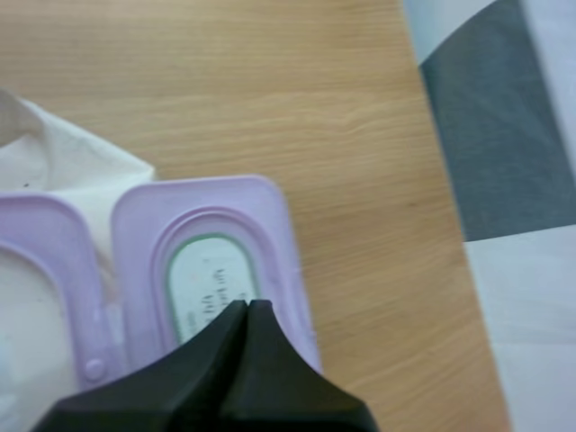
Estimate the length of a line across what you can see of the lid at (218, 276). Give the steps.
Physical size ≈ 6.6 cm
Edge pixels: (121, 284), (299, 271)
Size in the image = sqrt((299 - 121)^2 + (284 - 271)^2) = 178 px
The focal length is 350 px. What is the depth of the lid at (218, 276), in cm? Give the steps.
Depth = focal length * physical size / size in the image = 350 * 6.6 / 178 = 13.0 cm
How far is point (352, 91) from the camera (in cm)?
25.1
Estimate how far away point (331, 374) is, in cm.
21.0
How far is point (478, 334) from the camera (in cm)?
26.7
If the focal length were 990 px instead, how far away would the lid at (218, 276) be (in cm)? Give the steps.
Depth = focal length * physical size / size in the image = 990 * 6.6 / 178 = 36.7 cm
